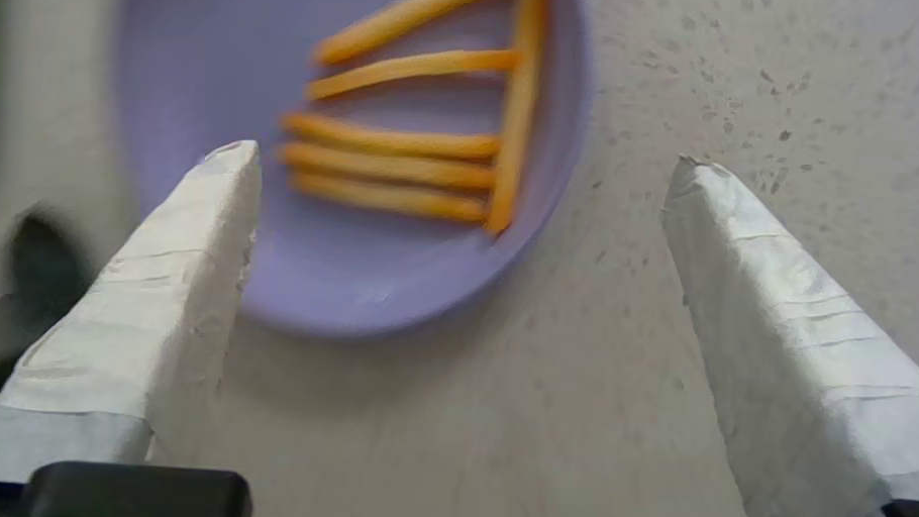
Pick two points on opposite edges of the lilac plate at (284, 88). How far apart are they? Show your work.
Real span ≈ 19.3 cm
Edges: (117, 88), (590, 88)
Span in pixels = 590 - 117 = 473 px
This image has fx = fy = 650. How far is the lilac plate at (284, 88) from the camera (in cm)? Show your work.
Distance = focal length * real span / span in pixels = 650 * 19.3 / 473 = 26.5 cm
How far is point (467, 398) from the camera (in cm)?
27.5
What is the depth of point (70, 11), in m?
0.312
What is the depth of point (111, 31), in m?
0.270
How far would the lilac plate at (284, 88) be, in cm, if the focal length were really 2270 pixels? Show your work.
Distance = focal length * real span / span in pixels = 2270 * 19.3 / 473 = 92.6 cm
